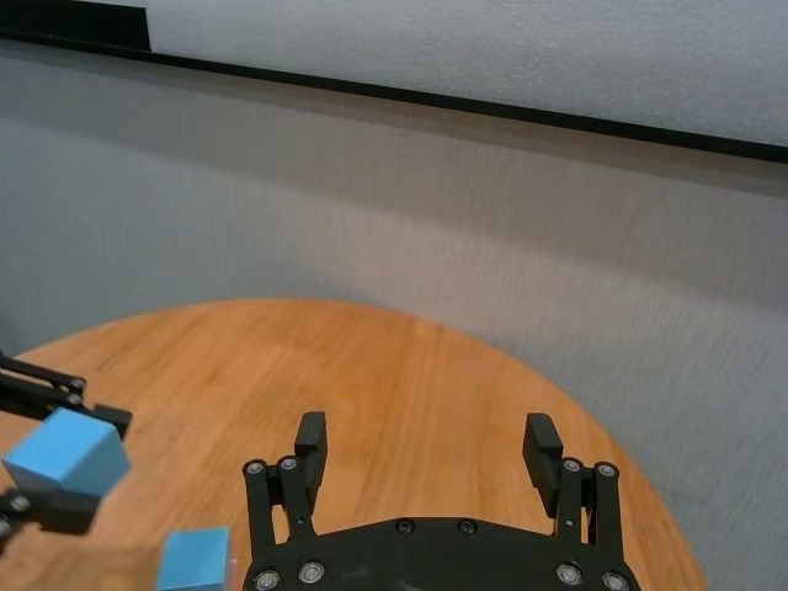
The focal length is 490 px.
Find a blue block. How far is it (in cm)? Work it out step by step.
Pixel: (75, 454)
Edges: (39, 426), (101, 496)
Size in pixels = sqrt((101 - 39)**2 + (496 - 426)**2) = 94 px
True size ~ 4.0 cm
Distance = focal length * true size / size in pixels = 490 * 4.0 / 94 = 20.9 cm
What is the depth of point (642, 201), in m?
0.423
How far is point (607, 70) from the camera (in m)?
0.378
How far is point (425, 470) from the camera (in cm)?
37.2
